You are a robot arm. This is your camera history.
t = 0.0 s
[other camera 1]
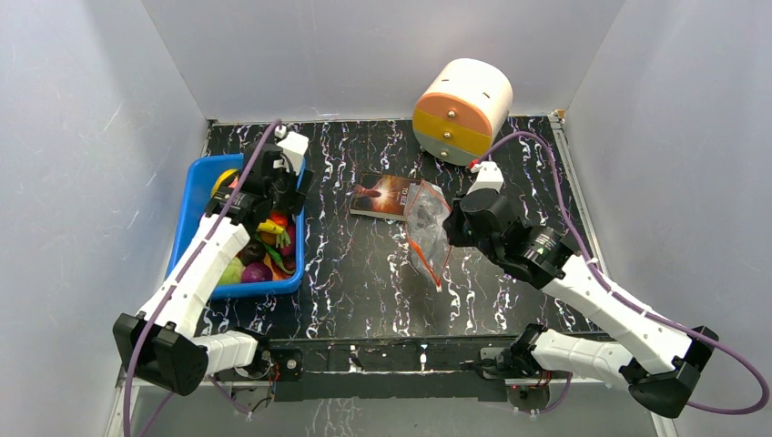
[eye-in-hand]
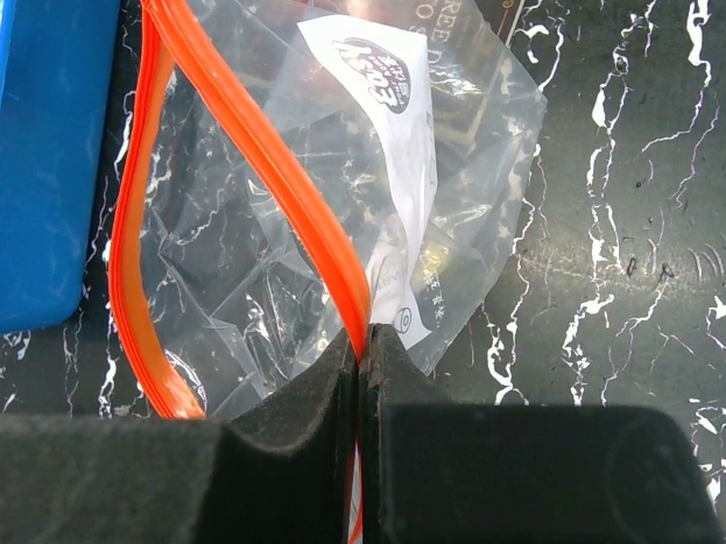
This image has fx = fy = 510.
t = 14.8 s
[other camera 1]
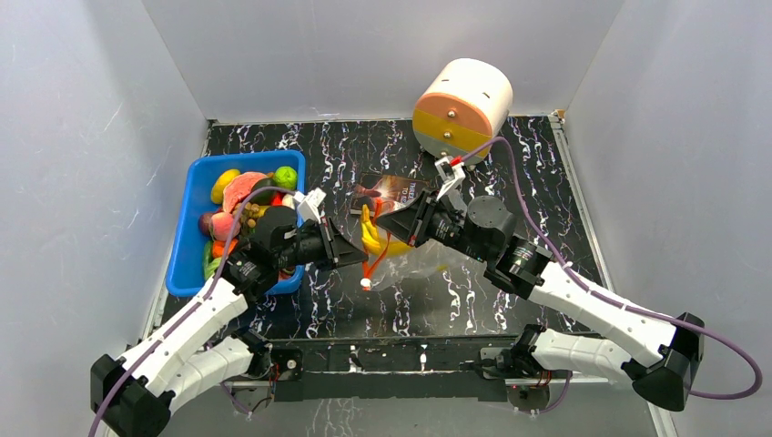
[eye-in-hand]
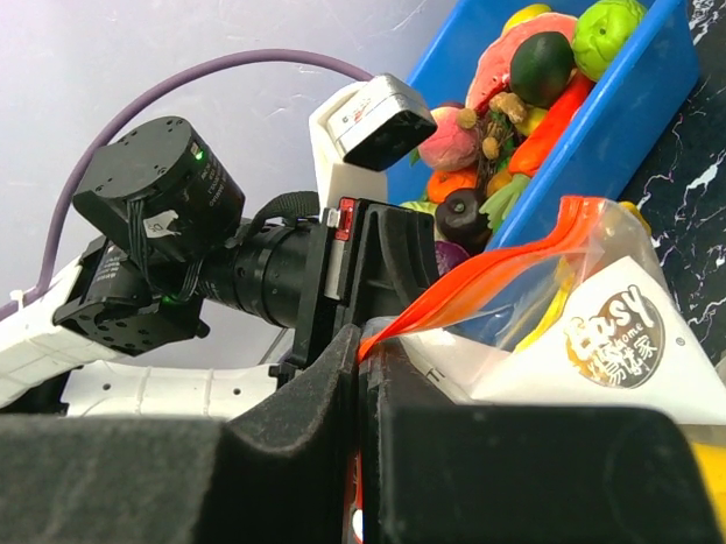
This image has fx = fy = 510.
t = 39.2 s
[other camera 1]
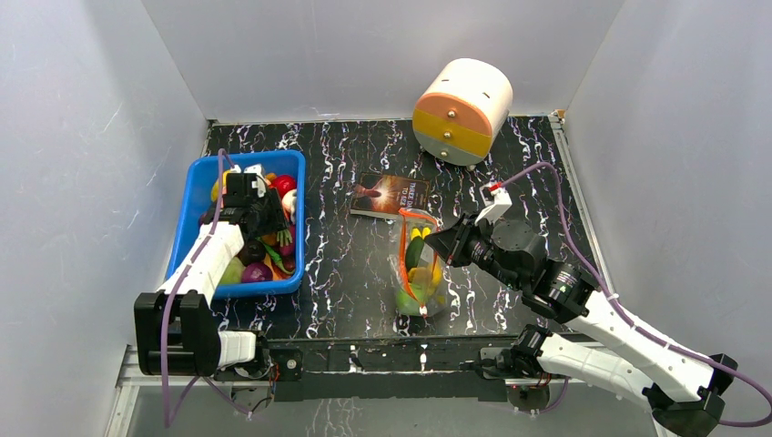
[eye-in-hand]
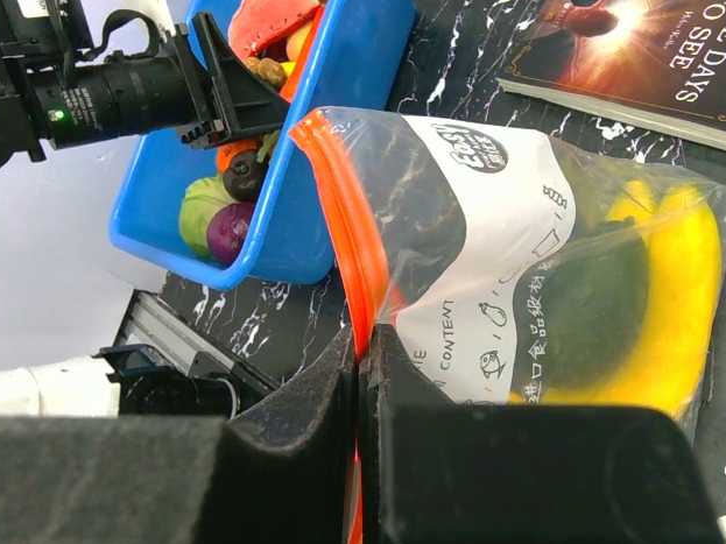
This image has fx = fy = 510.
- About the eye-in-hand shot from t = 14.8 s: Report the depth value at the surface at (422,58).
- Maybe 62.0 centimetres.
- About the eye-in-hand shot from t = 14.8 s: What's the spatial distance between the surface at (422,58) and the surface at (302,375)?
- They're about 59.4 centimetres apart.
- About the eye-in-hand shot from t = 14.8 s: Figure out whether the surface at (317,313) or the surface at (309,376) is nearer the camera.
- I'd say the surface at (309,376).
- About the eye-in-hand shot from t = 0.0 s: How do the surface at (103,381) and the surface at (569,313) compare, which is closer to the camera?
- The surface at (569,313) is closer.
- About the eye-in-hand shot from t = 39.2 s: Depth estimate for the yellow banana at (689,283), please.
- Maybe 23.6 centimetres.
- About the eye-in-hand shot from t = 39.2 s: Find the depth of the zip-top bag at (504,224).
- It's about 14.5 centimetres away.
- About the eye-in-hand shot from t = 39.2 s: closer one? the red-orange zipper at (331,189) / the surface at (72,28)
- The red-orange zipper at (331,189), by the look of it.
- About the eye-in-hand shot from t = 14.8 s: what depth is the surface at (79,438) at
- I'd estimate 3.3 centimetres.
